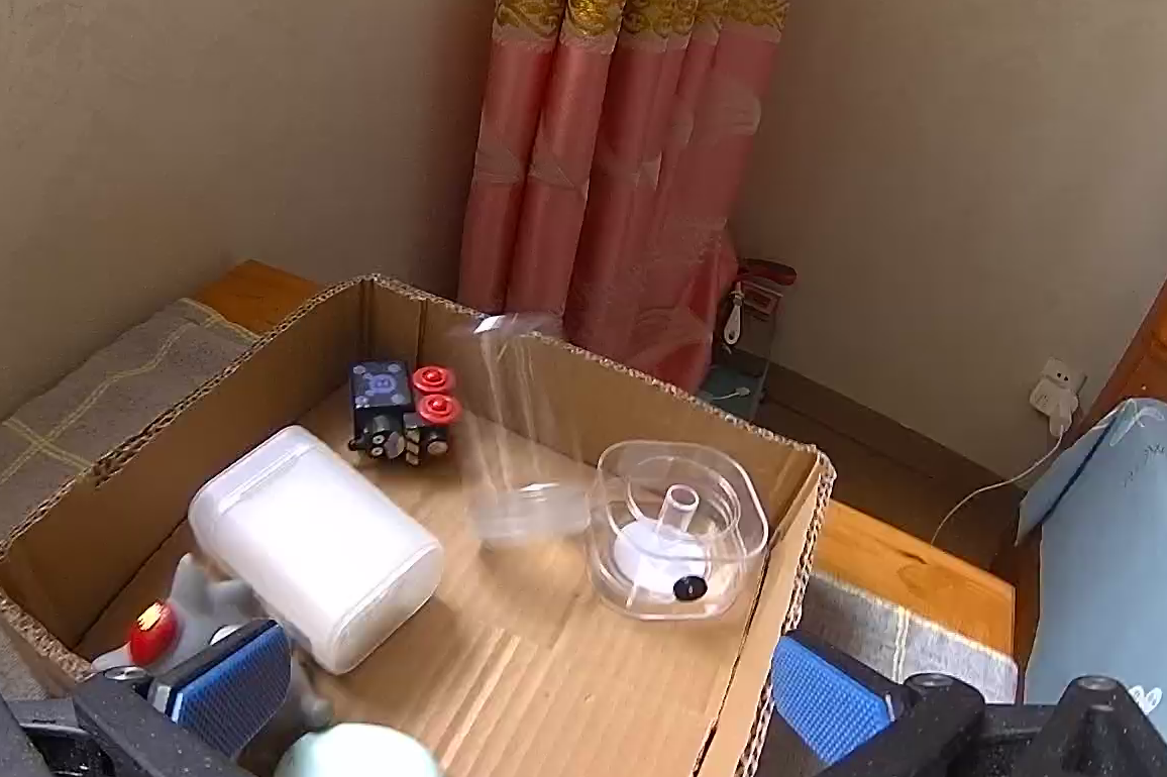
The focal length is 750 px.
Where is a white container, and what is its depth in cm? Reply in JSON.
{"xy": [326, 550], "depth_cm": 26.2}
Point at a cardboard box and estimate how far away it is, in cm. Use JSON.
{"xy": [561, 714], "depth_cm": 27.8}
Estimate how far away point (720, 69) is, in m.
0.82
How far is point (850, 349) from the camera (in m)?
1.29
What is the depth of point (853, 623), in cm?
35.0
